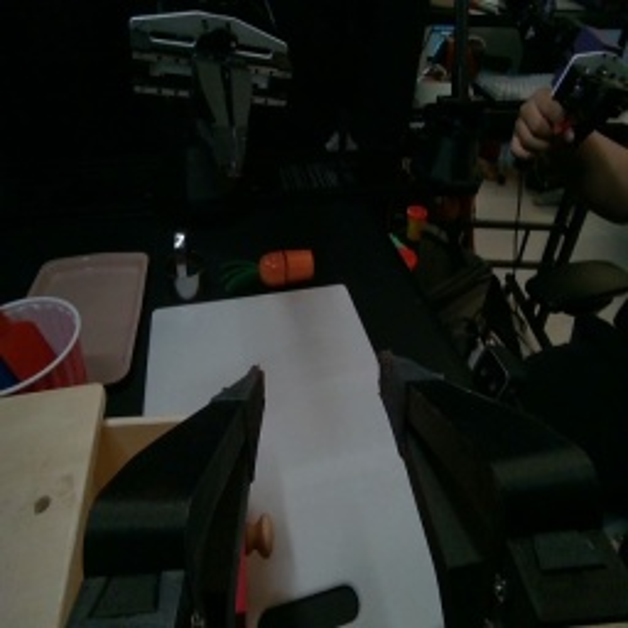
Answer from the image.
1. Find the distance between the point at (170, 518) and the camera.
0.070 m.
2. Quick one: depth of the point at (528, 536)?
0.072 m.
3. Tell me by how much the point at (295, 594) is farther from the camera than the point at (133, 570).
0.216 m.
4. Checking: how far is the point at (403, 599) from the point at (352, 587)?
0.039 m.
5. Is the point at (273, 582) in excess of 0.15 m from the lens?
Yes.
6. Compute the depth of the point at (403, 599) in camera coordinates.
0.289 m.
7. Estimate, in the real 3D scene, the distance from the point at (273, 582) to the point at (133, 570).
0.249 m.
